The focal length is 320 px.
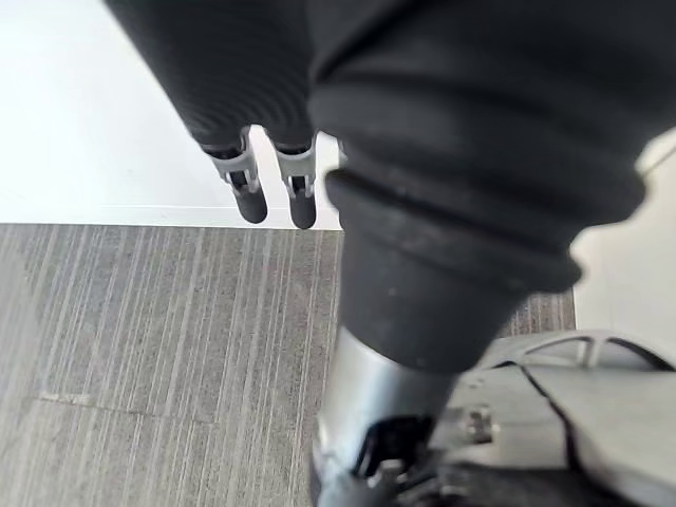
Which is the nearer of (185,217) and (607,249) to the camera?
(607,249)

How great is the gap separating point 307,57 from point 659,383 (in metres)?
0.222

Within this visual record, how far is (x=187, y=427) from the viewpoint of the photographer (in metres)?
0.583

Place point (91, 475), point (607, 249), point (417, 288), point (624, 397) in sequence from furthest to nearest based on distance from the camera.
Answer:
point (91, 475)
point (607, 249)
point (624, 397)
point (417, 288)

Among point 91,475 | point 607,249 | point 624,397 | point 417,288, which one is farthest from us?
point 91,475

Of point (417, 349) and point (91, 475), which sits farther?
point (91, 475)

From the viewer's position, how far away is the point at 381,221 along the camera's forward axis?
0.197 ft

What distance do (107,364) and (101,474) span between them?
0.193 meters

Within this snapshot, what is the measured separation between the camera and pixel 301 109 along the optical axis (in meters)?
0.098

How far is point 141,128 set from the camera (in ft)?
1.400

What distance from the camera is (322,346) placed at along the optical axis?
60.3 centimetres

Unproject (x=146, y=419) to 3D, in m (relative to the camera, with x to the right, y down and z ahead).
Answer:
(-0.374, 0.294, 0.591)

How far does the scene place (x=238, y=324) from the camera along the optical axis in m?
0.626

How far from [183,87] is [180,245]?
66.8 centimetres

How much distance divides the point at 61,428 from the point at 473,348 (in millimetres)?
834

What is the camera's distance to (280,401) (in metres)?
0.583

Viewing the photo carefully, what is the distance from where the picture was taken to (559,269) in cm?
5.9

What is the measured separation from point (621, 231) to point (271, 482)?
69.2cm

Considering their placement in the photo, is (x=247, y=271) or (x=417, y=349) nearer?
(x=417, y=349)

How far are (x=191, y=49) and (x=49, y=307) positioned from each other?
84.5 cm

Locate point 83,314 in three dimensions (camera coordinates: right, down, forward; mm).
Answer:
(-541, 108, 654)

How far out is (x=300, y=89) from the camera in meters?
0.089

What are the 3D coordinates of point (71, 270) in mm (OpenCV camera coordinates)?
(-591, 20, 681)
